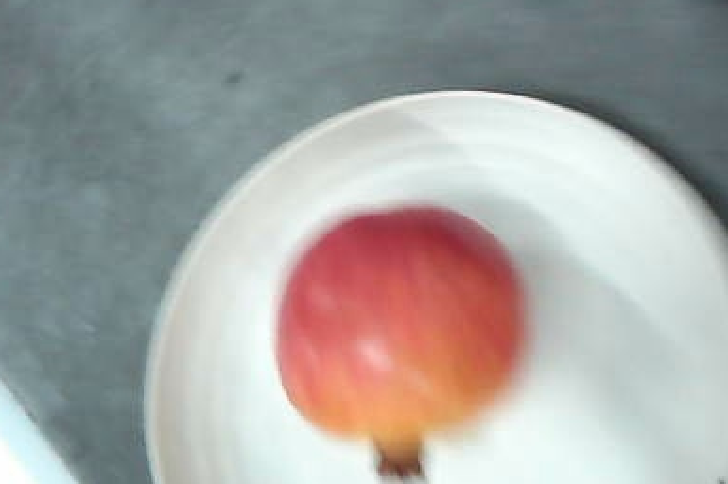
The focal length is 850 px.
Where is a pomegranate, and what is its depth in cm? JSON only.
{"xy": [399, 339], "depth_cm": 22.9}
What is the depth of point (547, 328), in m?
0.29
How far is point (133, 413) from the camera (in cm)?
33.2
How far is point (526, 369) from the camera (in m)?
0.29
